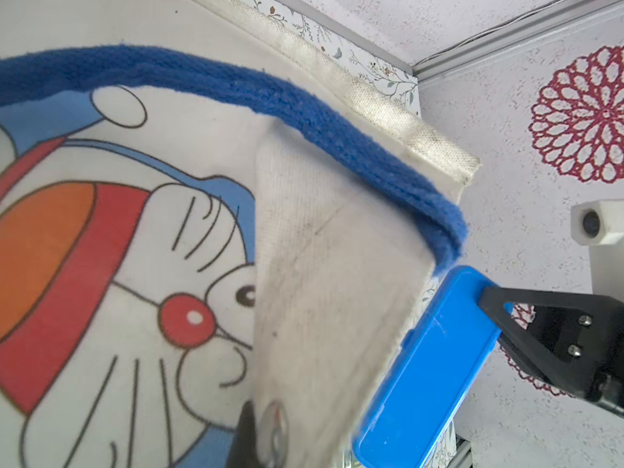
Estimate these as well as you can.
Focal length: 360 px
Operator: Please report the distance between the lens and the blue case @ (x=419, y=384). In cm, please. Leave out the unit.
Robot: 27.4
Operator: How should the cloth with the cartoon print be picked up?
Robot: Pinch it gently by an edge
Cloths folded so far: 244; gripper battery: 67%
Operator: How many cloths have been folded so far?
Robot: 244 cloths
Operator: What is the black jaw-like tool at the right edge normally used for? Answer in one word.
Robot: Gripping
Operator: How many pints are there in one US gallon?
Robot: 8 pints
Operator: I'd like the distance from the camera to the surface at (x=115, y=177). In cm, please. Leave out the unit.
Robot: 12.0
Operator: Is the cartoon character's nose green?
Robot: No, it's red.
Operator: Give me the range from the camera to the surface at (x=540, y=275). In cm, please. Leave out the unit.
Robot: 70.9
